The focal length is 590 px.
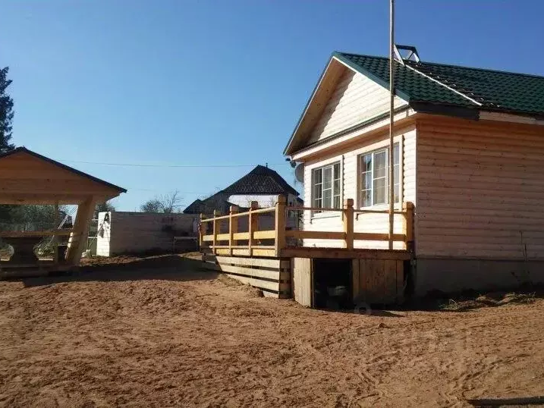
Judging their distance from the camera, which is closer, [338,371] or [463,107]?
[338,371]

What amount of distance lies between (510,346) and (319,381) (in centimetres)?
247

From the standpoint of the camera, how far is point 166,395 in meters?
5.61

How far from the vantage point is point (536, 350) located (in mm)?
6678

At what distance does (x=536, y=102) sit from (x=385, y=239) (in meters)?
4.33

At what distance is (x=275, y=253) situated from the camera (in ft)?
36.6

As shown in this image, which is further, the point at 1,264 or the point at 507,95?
the point at 1,264

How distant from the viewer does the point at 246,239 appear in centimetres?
1332

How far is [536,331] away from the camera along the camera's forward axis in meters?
7.57

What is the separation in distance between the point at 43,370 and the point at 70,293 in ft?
20.9

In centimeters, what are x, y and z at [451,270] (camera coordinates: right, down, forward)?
(345, 128, 1144)

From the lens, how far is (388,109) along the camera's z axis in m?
12.4

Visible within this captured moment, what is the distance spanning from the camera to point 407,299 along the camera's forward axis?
11221 millimetres

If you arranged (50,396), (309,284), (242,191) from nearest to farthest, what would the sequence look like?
1. (50,396)
2. (309,284)
3. (242,191)

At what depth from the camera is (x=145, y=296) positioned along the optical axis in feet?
38.8

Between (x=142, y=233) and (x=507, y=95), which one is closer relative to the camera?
(x=507, y=95)

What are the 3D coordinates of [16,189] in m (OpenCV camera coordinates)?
(-7.09, -0.41, 16.20)

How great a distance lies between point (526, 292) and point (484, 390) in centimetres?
620

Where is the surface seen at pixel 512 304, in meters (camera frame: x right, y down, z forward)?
(4.15, 1.74, 10.27)

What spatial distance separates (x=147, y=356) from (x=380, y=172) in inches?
299

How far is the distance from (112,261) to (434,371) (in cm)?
1728

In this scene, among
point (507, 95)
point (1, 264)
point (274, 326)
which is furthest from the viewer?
point (1, 264)

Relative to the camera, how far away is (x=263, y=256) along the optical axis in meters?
12.6
